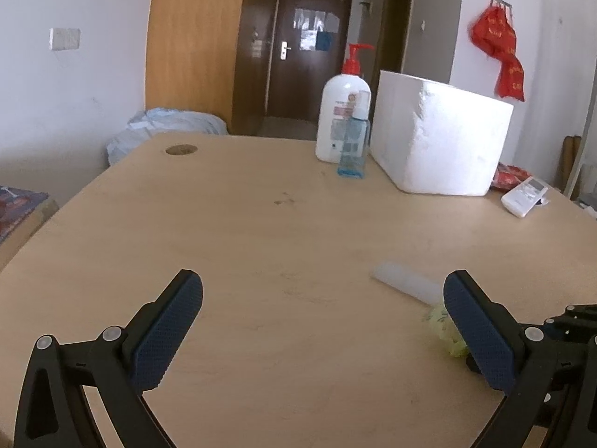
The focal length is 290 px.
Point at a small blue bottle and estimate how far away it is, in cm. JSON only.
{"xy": [358, 125], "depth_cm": 40.4}
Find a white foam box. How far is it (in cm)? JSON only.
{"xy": [438, 136], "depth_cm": 36.3}
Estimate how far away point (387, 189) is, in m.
0.404
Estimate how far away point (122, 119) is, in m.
1.240
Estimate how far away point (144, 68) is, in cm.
137.0
